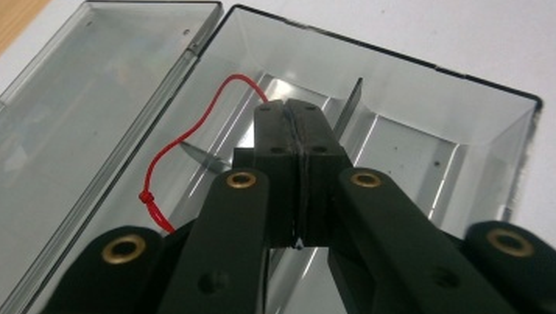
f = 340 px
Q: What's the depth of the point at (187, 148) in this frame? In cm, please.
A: The depth of the point at (187, 148) is 14.5 centimetres.
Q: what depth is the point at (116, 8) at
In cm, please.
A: The camera is separated from the point at (116, 8) by 21.3 centimetres.
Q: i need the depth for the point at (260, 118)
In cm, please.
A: The camera is separated from the point at (260, 118) by 11.3 centimetres.
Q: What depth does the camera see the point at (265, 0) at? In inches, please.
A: From the viewpoint of this photo, the point at (265, 0) is 8.0 inches away.
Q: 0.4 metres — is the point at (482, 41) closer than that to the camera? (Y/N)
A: Y.
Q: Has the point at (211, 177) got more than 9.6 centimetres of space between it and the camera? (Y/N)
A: Y.
